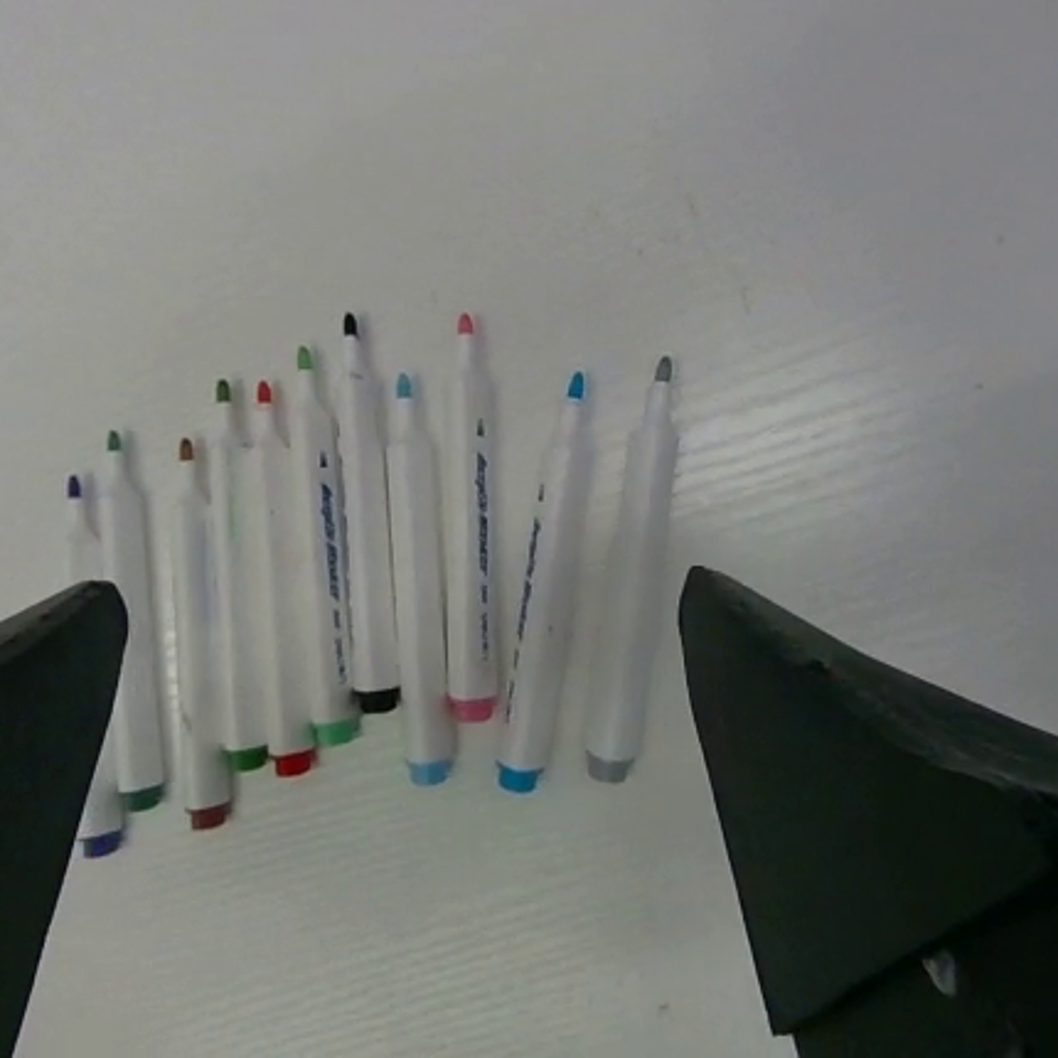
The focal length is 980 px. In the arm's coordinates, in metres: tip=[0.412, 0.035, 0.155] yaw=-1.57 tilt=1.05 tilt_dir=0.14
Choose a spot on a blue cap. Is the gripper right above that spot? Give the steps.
Blue cap: pixel (517, 781)
Where the gripper would land: (521, 612)
Offset right in the picture ≈ -0.003 m
Offset up in the picture ≈ -0.044 m
Picture right, in the arm's axes = (cos(yaw), sin(yaw)) = (cos(-1.57), sin(-1.57)) = (0.001, -1.000)
Picture up, in the arm's axes = (-sin(yaw), cos(yaw)) = (1.000, 0.001)
Move = offset right * picture right + offset up * picture up = -0.003 * (0.001, -1.000) + (-0.044) * (1.000, 0.001) = (-0.044, 0.003) m
Target = tip + move = (0.412, 0.035) + (-0.044, 0.003) = (0.368, 0.038) m
Distance to move = sqrt((-0.044)^2 + 0.003^2) = 0.044 m
Lined up (within 0.02 m)? 0.044 >= 0.02, so no
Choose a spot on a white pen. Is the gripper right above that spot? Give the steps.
White pen: pixel (638, 552)
Where the gripper would land: (521, 612)
Offset right in the picture ≈ 0.032 m
Offset up in the picture ≈ 0.015 m
Picture right, in the arm's axes = (cos(yaw), sin(yaw)) = (cos(-1.57), sin(-1.57)) = (0.001, -1.000)
Picture up, in the arm's axes = (-sin(yaw), cos(yaw)) = (1.000, 0.001)
Move = offset right * picture right + offset up * picture up = 0.032 * (0.001, -1.000) + 0.015 * (1.000, 0.001) = (0.015, -0.032) m
Target = tip + move = (0.412, 0.035) + (0.015, -0.032) = (0.427, 0.003) m
Distance to move = sqrt(0.015^2 + (-0.032)^2) = 0.035 m
Lined up (within 0.02 m)? 0.035 >= 0.02, so no
